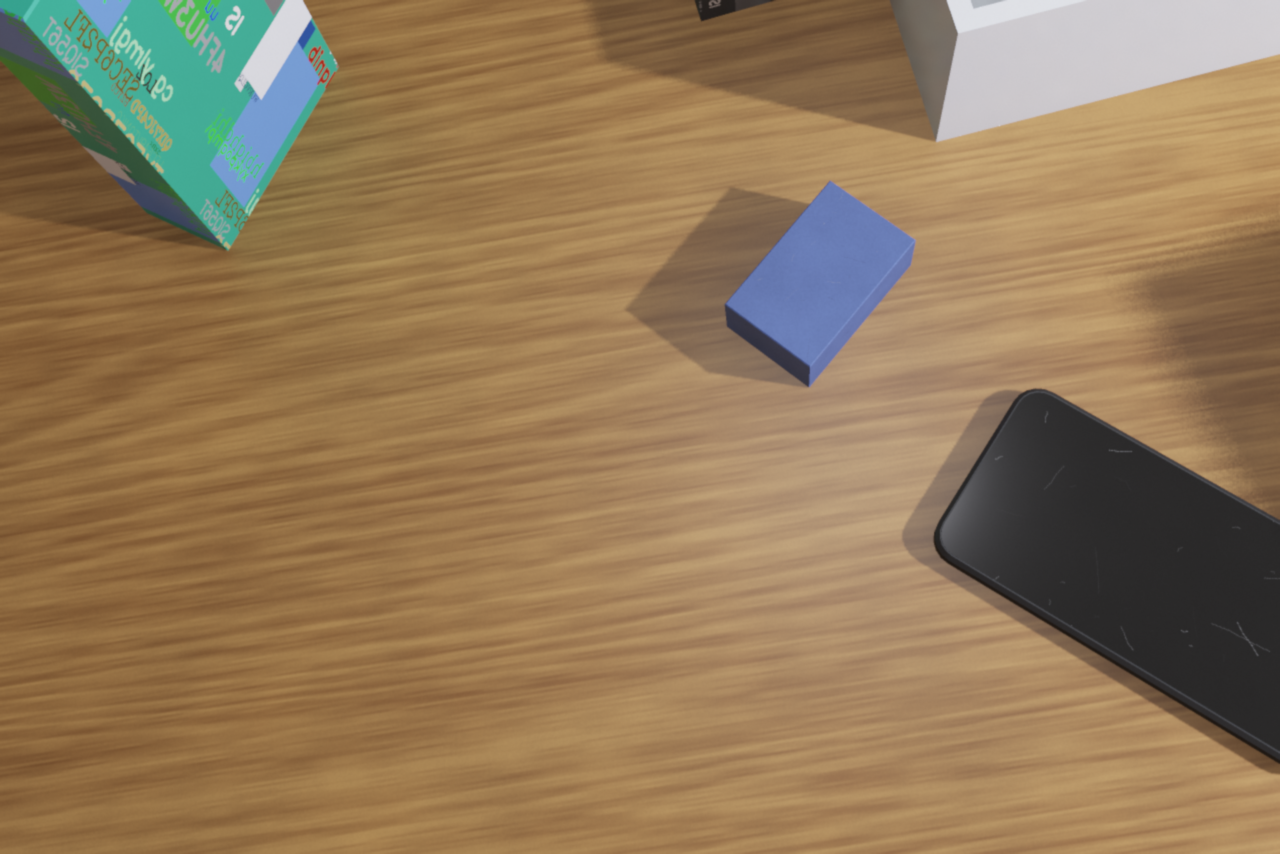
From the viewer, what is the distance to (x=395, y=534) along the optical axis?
0.533m

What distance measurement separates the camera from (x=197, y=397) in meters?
0.555

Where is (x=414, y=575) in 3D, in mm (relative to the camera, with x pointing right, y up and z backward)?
(-78, -51, -529)

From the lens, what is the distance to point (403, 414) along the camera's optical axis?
54.6cm

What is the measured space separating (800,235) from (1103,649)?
171 millimetres

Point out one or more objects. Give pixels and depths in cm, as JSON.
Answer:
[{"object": "block", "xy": [819, 283], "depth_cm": 52.1}]

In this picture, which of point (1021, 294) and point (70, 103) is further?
point (1021, 294)

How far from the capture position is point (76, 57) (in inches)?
17.46

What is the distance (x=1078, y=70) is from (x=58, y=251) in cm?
38.0

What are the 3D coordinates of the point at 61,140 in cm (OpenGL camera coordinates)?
(-22.4, 11.1, -59.1)

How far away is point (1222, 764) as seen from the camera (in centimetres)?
48.7

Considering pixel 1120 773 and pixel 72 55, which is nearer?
pixel 72 55

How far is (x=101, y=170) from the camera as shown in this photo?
1.920 feet

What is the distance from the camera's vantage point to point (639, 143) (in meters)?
0.568

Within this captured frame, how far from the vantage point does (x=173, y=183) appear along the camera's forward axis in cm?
51.7

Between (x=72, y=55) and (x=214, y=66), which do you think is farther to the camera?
(x=214, y=66)

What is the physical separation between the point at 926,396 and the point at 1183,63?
15.2 centimetres

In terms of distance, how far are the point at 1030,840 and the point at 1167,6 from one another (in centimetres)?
27.4
